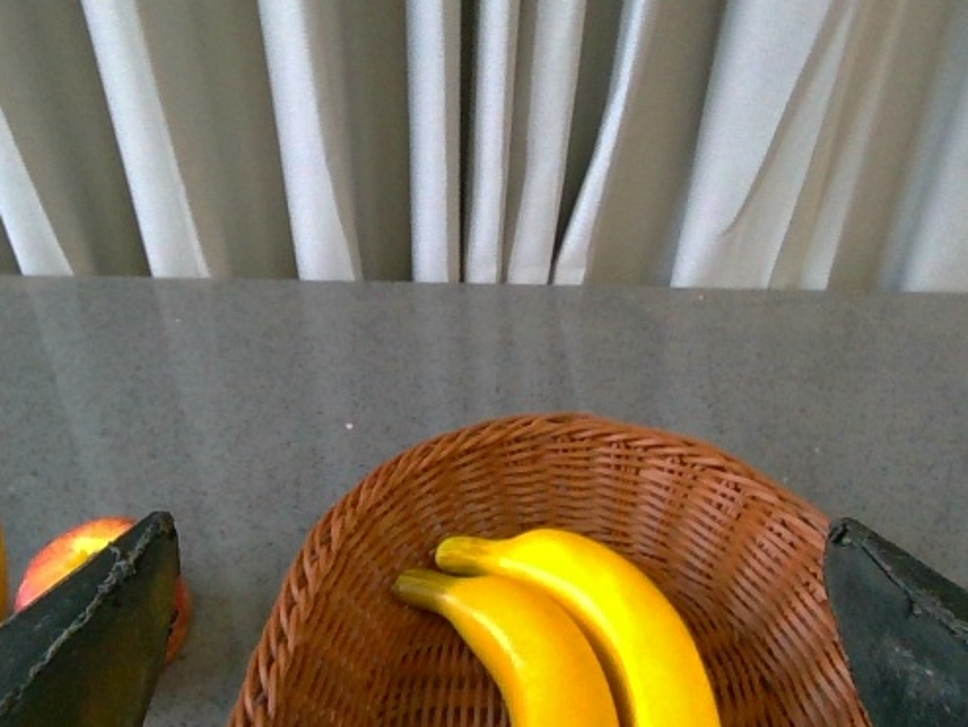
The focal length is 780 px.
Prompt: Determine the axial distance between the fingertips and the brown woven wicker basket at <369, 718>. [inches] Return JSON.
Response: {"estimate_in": 4.8}

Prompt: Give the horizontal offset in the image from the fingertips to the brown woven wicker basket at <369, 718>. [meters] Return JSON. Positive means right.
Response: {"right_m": -0.036}

